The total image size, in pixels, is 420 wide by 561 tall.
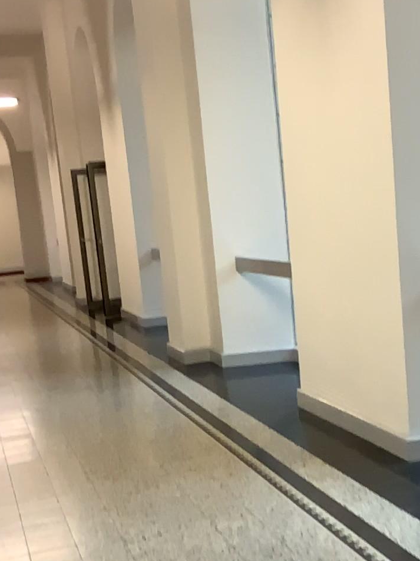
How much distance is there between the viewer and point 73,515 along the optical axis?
14.7 feet

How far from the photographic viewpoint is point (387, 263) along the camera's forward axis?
15.6ft

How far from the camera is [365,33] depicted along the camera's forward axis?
4.90 metres

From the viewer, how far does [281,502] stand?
4.38m

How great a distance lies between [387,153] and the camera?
4705mm

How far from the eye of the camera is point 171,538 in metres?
4.05
